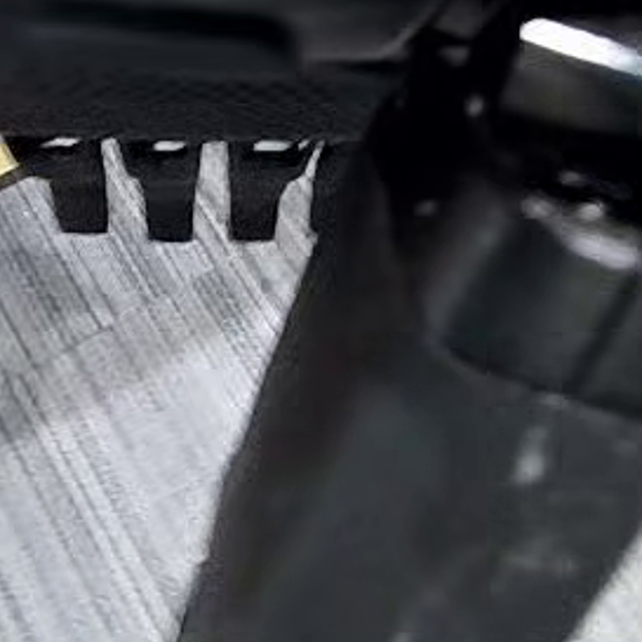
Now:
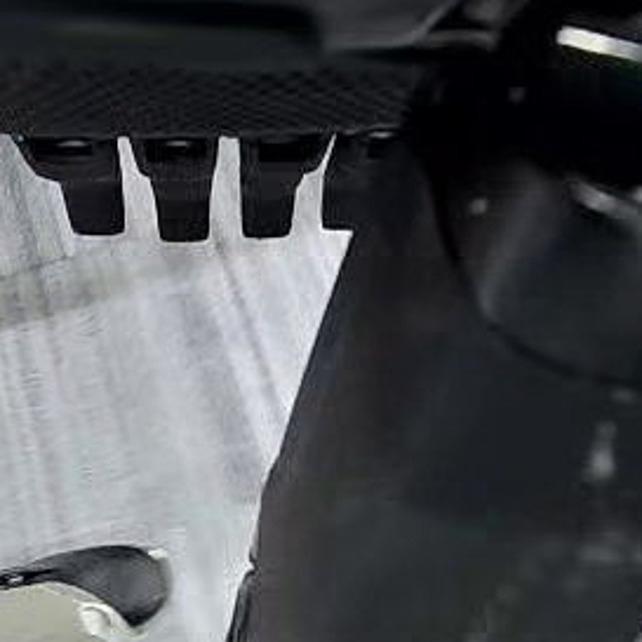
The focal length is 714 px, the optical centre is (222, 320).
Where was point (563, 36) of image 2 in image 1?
moved
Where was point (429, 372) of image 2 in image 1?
on the gripper
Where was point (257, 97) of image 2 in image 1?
on the gripper
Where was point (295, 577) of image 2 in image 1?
on the gripper
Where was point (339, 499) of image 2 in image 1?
on the gripper
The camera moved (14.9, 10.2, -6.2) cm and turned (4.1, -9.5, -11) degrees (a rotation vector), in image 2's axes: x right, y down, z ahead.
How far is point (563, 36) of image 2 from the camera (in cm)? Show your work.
Same point in image 1: it moved, so can't triangulate
Depth by eye ~ 4.5 cm
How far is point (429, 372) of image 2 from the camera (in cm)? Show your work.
Same point in image 1: it moves with the camera, so can't triangulate
Depth by eye ~ 5.5 cm
